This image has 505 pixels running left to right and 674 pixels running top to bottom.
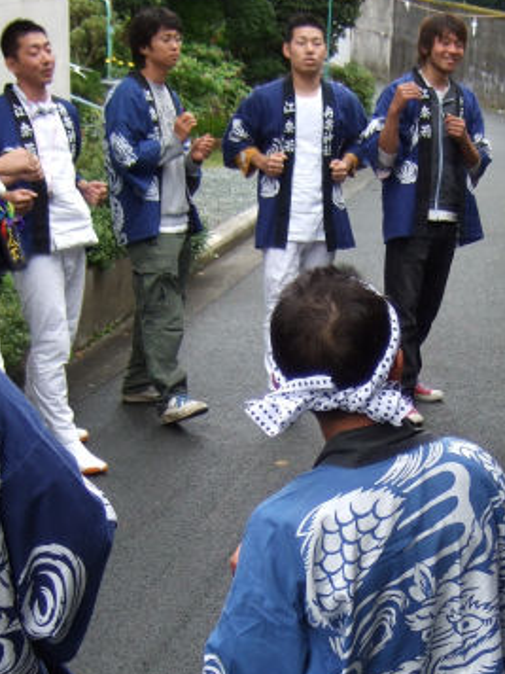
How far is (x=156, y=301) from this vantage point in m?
6.91

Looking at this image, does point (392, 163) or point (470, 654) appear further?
point (392, 163)

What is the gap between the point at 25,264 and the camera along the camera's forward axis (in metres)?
6.21

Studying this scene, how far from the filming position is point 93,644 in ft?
15.2

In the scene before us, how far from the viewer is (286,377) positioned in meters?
2.27

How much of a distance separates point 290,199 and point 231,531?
2.11 m

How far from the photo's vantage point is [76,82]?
15029mm

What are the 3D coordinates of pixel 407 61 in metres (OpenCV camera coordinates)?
(3.24, -5.67, 29.31)

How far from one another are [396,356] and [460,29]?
483 cm

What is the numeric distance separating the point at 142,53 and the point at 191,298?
2.95 metres

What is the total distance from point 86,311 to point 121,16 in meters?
10.6

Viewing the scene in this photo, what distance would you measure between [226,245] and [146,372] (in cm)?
414

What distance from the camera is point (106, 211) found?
32.7 feet

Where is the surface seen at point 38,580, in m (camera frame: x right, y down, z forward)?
(-0.34, 0.39, 2.21)

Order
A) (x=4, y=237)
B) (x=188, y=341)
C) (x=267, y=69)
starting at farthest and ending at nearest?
1. (x=267, y=69)
2. (x=188, y=341)
3. (x=4, y=237)

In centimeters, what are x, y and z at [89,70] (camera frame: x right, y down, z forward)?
(-170, -279, 1525)

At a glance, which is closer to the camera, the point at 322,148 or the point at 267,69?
the point at 322,148

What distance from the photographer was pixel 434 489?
218cm

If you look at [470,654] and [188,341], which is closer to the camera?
[470,654]

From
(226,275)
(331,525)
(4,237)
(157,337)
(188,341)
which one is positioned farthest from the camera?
(226,275)

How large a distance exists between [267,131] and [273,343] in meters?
4.91

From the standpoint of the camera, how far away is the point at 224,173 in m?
14.5

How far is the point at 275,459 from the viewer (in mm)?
6389
